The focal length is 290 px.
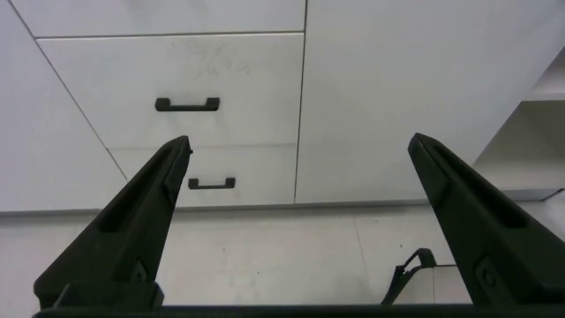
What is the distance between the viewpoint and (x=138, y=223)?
8.0 centimetres

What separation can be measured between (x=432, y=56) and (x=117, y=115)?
0.54 meters

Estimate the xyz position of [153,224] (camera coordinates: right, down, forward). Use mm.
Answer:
(-39, 19, 88)

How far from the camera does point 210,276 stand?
0.70 m

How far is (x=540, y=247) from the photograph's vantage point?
7.0 centimetres

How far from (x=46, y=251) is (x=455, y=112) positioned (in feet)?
3.28

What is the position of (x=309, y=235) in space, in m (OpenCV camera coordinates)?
(0.079, 0.195, 0.765)

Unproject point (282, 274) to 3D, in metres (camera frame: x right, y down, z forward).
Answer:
(0.008, 0.275, 0.703)

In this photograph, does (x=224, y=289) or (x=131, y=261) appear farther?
(x=224, y=289)

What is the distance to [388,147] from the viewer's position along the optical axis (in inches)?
22.57

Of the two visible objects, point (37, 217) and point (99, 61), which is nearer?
point (99, 61)

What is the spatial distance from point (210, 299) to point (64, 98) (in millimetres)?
511

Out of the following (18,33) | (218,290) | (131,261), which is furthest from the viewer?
(218,290)

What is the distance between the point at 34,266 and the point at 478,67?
104.3 cm

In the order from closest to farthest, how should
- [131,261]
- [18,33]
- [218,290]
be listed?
[131,261], [18,33], [218,290]

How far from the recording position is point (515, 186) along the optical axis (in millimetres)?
707

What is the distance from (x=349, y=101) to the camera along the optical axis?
491mm

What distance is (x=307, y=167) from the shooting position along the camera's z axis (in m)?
0.62

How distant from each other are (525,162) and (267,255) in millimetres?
724

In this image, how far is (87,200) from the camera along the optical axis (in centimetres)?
72.6

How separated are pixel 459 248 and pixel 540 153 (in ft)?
3.11

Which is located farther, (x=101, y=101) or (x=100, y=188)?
(x=100, y=188)

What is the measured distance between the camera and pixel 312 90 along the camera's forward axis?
0.48 m
